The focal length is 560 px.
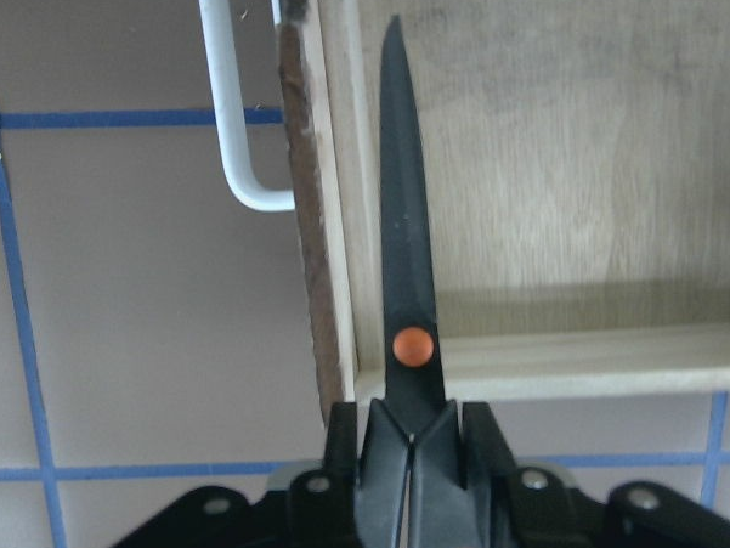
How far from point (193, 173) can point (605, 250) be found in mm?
245

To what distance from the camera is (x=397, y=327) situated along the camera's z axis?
149 millimetres

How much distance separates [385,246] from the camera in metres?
0.15

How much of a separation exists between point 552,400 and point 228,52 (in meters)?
0.29

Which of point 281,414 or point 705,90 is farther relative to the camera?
point 281,414

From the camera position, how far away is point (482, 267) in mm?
258

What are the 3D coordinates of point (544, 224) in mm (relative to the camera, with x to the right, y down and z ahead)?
(82, -23, 255)

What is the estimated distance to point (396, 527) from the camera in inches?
5.50

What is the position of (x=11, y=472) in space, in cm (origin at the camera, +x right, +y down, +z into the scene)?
(-24.5, 13.7, 38.8)

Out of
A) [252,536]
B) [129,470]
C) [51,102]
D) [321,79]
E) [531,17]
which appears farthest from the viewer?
[129,470]

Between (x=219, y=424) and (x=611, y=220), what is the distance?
0.28 metres

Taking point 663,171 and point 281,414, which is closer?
point 663,171

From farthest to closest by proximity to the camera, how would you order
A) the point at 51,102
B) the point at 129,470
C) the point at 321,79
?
the point at 129,470, the point at 51,102, the point at 321,79

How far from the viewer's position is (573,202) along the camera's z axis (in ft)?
0.83

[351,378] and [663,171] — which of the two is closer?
[351,378]

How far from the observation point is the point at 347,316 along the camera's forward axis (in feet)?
0.72

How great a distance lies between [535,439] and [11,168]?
386mm

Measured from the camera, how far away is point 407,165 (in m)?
0.15

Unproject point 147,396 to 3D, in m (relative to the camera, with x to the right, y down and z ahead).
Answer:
(-0.146, 0.083, 0.379)

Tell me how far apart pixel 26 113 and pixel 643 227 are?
0.36m

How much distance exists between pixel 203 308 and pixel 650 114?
278mm

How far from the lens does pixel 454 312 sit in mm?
262

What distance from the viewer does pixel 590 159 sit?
0.25 metres
